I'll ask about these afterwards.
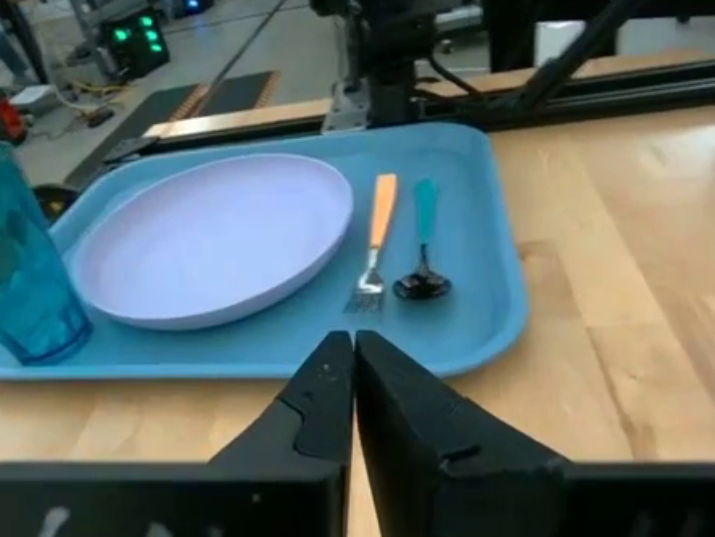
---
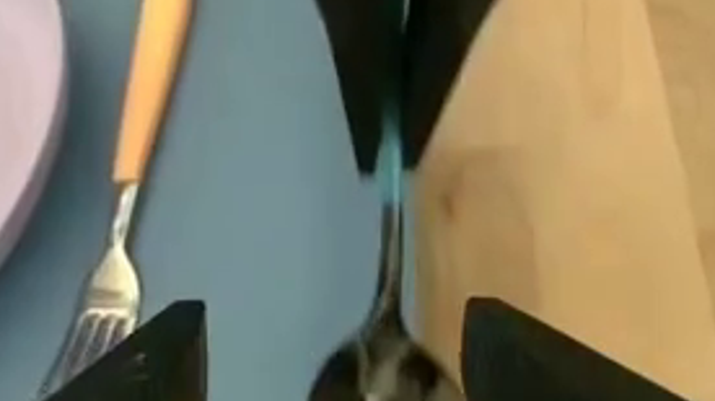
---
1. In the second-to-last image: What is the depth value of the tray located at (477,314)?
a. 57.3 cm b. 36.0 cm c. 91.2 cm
b
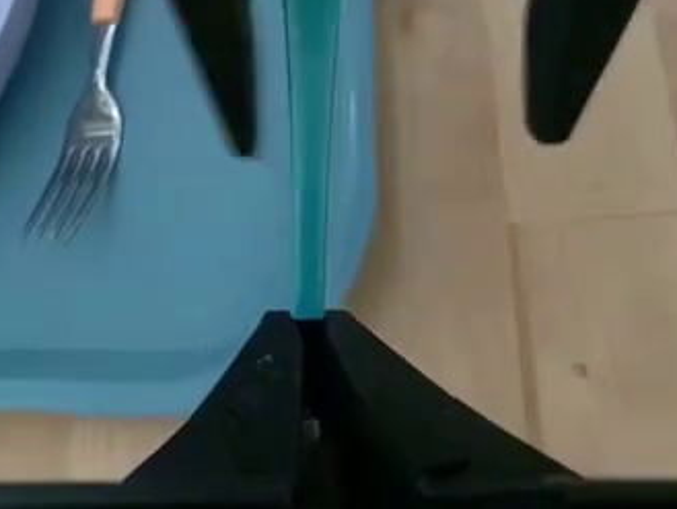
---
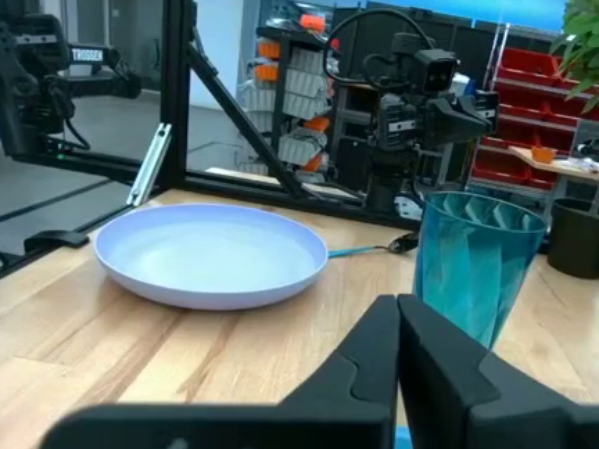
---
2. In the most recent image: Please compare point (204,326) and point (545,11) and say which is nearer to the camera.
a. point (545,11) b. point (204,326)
b
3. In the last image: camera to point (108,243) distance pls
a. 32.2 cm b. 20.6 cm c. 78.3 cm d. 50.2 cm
d
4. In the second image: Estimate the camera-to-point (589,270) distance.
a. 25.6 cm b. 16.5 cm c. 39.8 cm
a
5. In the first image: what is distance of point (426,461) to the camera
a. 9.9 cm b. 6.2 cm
b
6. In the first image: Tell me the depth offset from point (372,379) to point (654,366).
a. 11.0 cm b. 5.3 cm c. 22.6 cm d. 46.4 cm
c
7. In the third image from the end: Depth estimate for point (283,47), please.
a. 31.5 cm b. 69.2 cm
a
